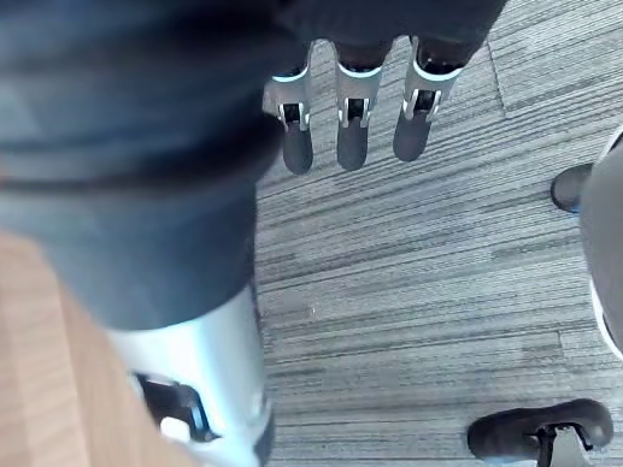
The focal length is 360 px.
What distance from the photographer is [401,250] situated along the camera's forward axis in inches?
23.55

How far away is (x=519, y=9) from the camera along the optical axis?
20.93 inches

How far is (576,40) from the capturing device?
0.504 meters

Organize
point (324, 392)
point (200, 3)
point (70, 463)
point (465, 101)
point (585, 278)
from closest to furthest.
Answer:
1. point (200, 3)
2. point (585, 278)
3. point (465, 101)
4. point (324, 392)
5. point (70, 463)

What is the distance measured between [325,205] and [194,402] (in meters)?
0.593

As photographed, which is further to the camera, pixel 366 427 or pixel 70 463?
pixel 70 463

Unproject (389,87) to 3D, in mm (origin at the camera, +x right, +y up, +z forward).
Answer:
(127, 238, 607)

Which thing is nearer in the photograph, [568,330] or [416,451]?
[568,330]

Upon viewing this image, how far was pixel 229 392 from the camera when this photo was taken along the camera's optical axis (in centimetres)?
7.0

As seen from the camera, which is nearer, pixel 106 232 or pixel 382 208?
pixel 106 232

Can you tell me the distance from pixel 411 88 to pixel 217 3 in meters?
0.115

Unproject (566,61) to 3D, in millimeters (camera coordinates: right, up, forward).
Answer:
(349, 235, 509)

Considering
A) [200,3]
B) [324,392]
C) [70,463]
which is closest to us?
[200,3]

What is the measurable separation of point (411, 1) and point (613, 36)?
61.1cm

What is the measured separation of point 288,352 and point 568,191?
1.692 ft

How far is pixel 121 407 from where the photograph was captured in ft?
2.490

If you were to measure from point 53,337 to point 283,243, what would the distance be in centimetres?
56.1

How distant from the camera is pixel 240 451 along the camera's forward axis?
80mm

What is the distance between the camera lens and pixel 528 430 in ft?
1.620

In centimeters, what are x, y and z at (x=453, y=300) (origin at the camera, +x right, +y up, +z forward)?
(22.1, -10.5, 56.6)

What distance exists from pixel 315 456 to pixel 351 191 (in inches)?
19.26

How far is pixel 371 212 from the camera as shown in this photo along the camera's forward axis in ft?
2.030

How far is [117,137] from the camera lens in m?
0.042
